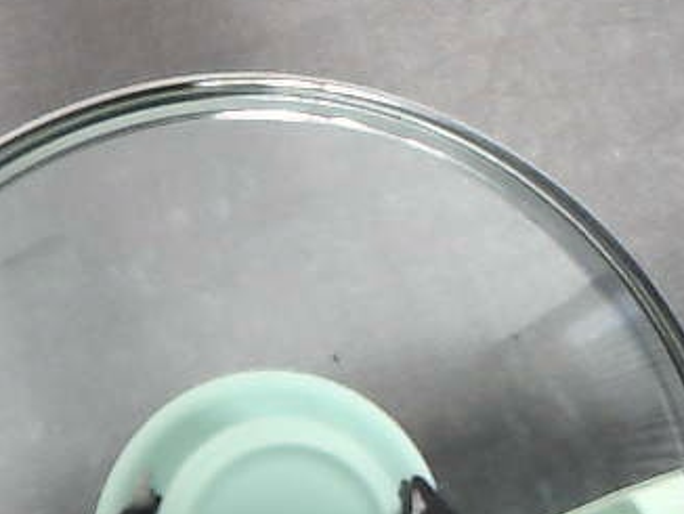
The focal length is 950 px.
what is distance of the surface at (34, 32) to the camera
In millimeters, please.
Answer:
Its depth is about 413 mm.
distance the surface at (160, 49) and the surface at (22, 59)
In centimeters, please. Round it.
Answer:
Roughly 6 cm in a straight line.
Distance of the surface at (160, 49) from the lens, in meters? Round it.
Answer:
It's about 0.42 m away.
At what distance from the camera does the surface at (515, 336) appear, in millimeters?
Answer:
It's about 390 mm away.
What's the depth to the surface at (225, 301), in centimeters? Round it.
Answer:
Around 38 cm.
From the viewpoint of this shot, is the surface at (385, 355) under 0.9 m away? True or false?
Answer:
True.
